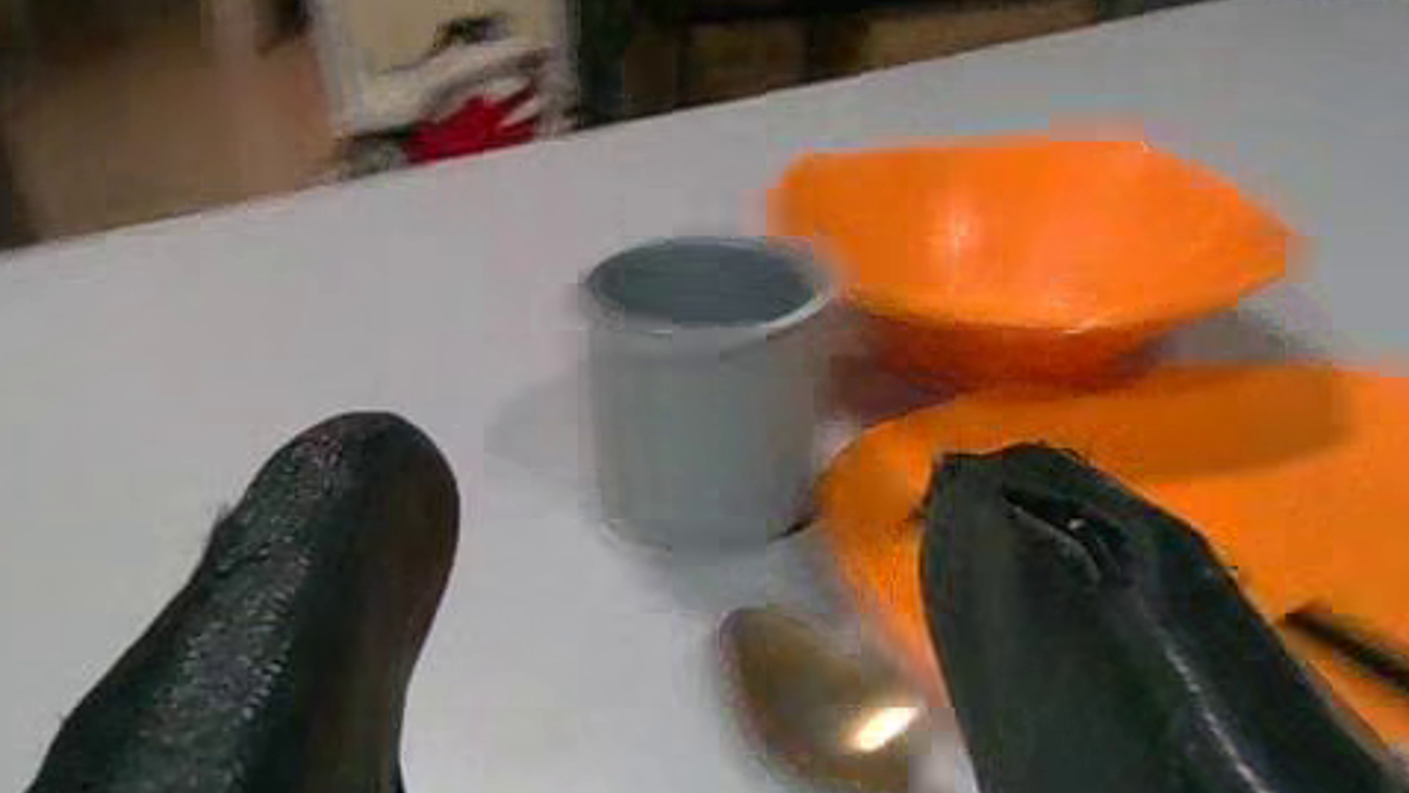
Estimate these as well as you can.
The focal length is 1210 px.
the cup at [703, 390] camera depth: 36 cm.
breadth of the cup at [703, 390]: 8 cm.
